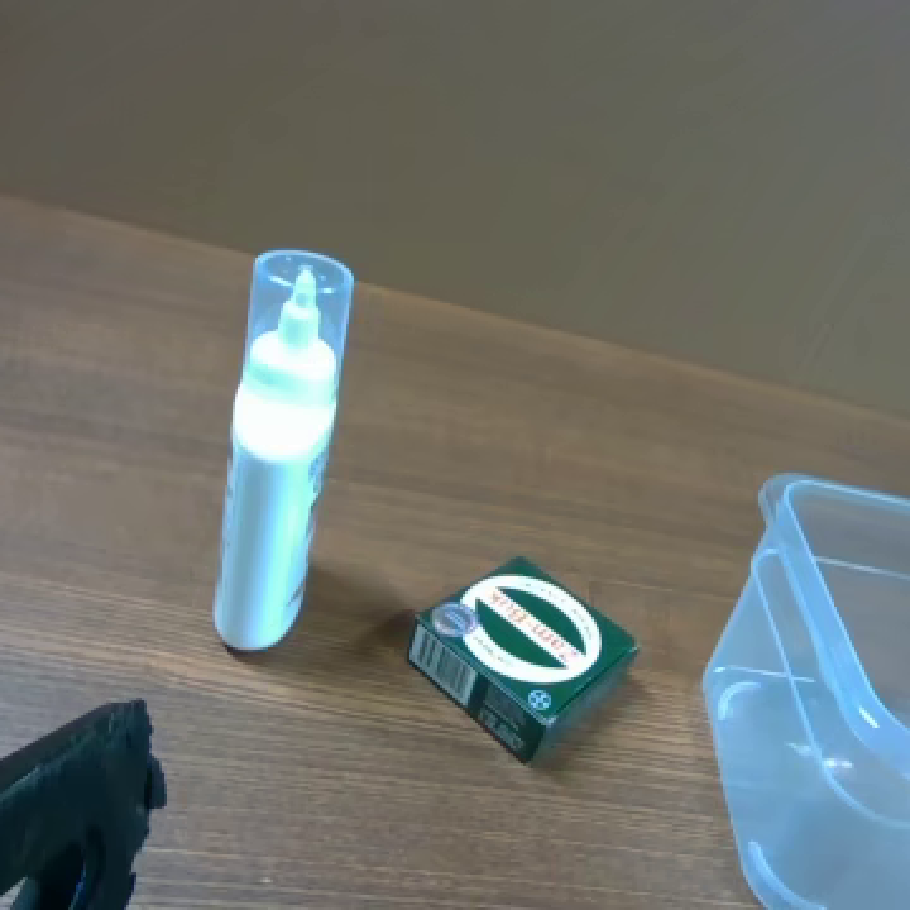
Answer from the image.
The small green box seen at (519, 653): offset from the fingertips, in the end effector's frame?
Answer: 0.5 inches left, 4.8 inches down, 6.5 inches forward
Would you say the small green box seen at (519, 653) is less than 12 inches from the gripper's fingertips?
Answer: Yes
